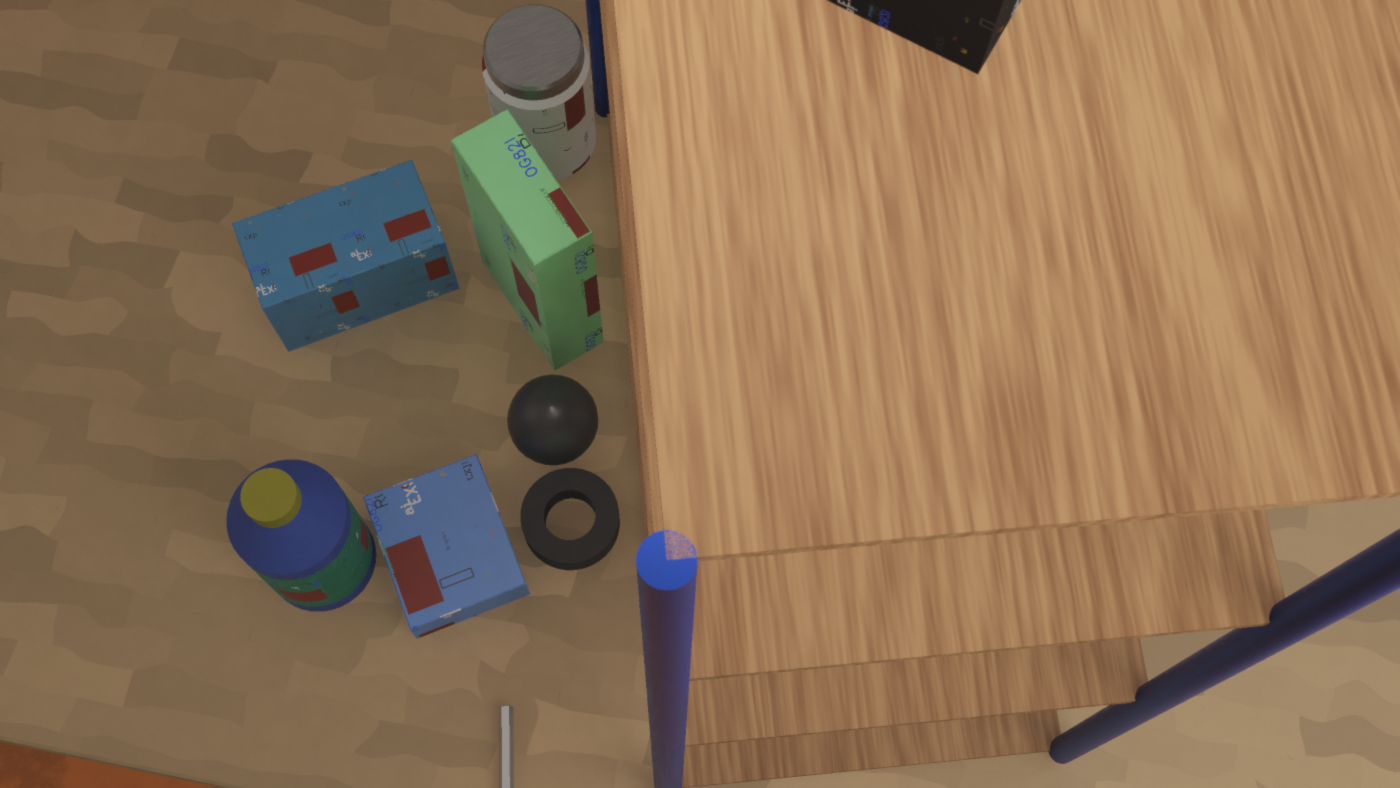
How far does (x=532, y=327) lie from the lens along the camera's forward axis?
102.2cm

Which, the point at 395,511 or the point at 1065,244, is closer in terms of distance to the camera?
the point at 1065,244

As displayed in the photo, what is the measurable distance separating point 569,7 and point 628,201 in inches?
20.17

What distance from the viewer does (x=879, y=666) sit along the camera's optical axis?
78.6cm

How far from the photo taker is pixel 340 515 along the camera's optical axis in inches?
35.42

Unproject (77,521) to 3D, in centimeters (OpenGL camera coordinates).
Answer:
(-38.9, -8.0, -100.0)

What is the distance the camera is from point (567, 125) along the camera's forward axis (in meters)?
1.020

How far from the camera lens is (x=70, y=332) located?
1.043 metres

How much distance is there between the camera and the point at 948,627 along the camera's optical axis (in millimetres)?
605

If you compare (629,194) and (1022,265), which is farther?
(629,194)

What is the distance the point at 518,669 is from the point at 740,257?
1.884ft

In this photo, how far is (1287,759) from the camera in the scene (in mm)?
963

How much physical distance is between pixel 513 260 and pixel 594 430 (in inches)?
4.76

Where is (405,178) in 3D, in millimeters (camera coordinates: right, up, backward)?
(-185, 135, -1004)

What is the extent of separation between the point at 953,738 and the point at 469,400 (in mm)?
370

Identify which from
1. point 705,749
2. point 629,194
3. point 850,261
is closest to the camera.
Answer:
point 850,261

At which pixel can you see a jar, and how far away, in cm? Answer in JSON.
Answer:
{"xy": [542, 83], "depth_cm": 97.4}

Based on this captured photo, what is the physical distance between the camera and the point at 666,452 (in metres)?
0.431
